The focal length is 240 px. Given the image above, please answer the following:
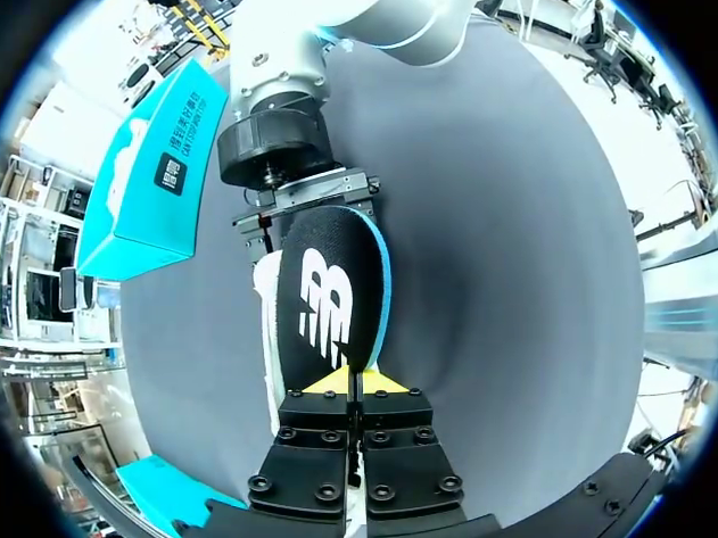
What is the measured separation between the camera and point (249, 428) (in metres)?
0.239

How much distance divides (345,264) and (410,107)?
0.898ft

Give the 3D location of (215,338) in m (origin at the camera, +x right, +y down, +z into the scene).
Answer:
(-0.188, 0.090, 0.266)

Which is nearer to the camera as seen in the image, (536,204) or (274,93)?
(274,93)

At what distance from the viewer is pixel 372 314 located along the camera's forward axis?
0.331 ft

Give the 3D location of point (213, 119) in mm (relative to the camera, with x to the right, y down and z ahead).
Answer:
(-269, -280, 322)

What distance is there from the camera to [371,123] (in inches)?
10.53

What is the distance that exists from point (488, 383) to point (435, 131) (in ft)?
0.952

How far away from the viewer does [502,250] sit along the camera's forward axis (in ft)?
0.703

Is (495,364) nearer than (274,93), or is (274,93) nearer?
(274,93)

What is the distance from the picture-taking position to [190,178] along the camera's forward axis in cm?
28.3

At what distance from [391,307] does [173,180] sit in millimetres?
339

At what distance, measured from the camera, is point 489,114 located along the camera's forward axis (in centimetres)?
23.8

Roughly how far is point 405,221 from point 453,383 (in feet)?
0.561

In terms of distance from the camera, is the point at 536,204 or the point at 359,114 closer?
the point at 536,204

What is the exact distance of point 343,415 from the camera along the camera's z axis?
2.66 inches

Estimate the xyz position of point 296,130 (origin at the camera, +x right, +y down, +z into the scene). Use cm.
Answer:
(-3.6, -8.1, 12.0)

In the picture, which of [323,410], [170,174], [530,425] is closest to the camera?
[323,410]

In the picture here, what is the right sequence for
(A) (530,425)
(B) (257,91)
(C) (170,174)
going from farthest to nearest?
(C) (170,174) → (A) (530,425) → (B) (257,91)

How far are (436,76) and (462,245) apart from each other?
0.271m

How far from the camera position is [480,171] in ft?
0.757

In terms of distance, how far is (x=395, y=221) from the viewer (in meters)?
0.241
